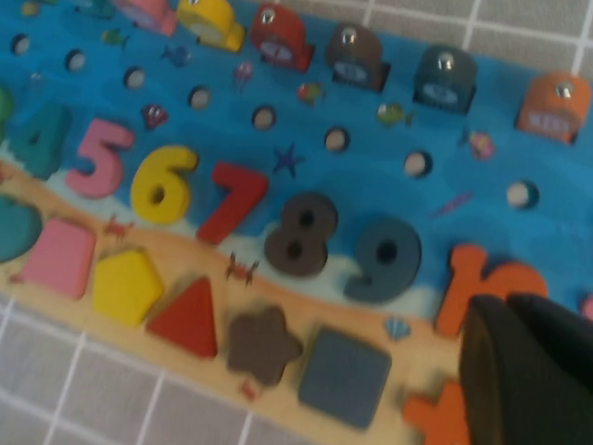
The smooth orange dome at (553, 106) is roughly 2.3 centimeters across.
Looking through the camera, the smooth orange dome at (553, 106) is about 21.1 centimeters away.
